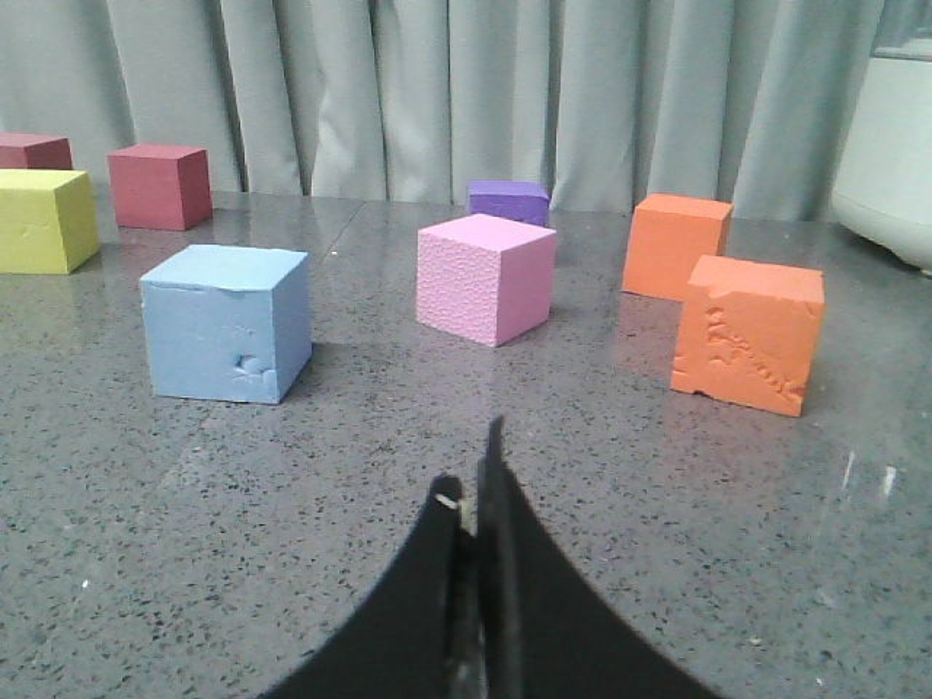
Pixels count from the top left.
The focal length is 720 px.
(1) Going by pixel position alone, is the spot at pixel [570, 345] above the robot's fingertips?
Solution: yes
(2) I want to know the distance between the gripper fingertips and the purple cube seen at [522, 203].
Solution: 0.444 m
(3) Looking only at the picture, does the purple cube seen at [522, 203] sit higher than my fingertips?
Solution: yes
